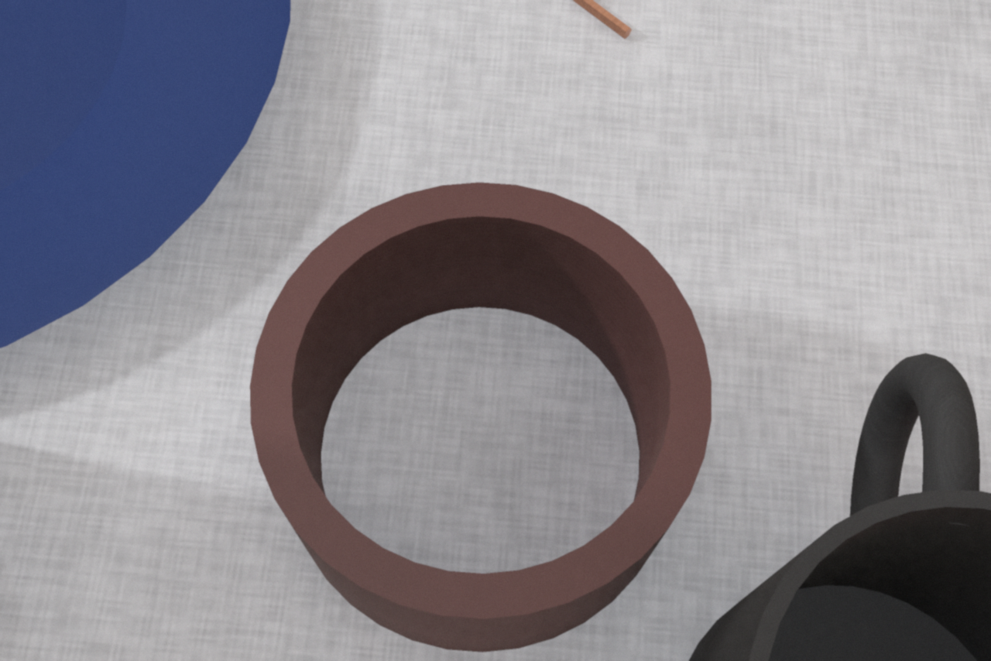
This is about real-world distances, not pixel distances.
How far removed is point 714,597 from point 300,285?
117mm

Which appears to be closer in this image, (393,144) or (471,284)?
(471,284)

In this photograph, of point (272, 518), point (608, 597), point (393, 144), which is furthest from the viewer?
point (393, 144)

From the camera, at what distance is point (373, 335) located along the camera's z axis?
0.28 meters

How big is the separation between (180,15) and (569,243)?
13.7cm

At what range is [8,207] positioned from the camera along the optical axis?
0.29 m

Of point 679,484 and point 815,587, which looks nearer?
point 679,484

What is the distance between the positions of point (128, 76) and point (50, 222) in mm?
48

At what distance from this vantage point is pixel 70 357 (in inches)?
11.16

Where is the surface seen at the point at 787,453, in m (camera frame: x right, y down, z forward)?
(0.070, 0.030, 0.277)

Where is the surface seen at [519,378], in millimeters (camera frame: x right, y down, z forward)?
(6, 12, 283)

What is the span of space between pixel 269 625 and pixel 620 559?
0.289ft

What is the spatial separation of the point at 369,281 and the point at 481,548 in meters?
0.07

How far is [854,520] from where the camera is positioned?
19.3 centimetres

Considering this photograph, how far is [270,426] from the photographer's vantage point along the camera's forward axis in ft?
0.75

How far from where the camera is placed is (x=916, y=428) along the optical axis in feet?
0.92

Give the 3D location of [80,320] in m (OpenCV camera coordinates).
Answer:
(-0.103, -0.003, 0.287)

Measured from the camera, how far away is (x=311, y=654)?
0.844 ft

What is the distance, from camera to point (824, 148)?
0.31 metres

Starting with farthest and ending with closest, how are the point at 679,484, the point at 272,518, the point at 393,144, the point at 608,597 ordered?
the point at 393,144
the point at 272,518
the point at 608,597
the point at 679,484

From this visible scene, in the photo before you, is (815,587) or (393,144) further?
(393,144)

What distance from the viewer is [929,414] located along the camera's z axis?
213 mm

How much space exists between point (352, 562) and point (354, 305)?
6.4cm
